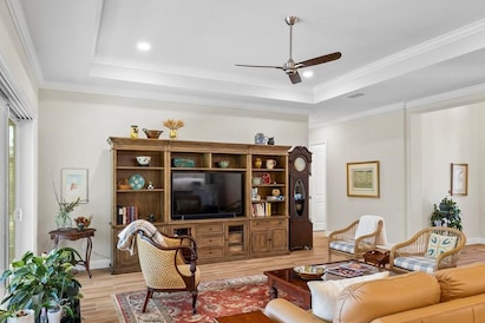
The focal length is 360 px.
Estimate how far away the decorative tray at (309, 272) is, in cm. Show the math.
Opposite edges: (293, 270), (325, 270)
Real size ≈ 32.7 cm
Size in the image = 325 - 293 = 32 px
Depth = focal length × real size / size in the image = 360 × 32.7 / 32 = 367.9 cm
